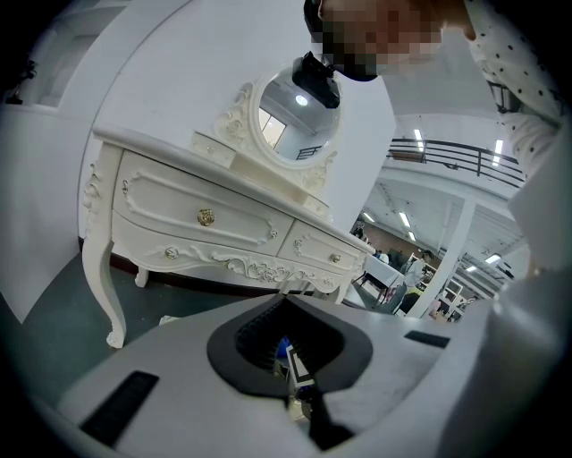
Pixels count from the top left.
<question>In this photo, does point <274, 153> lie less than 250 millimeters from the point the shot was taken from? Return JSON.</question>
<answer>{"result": false}</answer>
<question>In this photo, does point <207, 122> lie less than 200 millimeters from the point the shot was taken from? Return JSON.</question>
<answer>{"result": false}</answer>
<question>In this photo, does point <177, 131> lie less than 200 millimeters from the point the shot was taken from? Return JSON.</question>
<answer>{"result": false}</answer>
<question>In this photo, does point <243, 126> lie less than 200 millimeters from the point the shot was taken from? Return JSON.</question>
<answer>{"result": false}</answer>
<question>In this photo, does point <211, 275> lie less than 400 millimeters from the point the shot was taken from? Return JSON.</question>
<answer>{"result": false}</answer>
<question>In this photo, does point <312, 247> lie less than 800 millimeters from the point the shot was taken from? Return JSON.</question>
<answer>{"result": true}</answer>
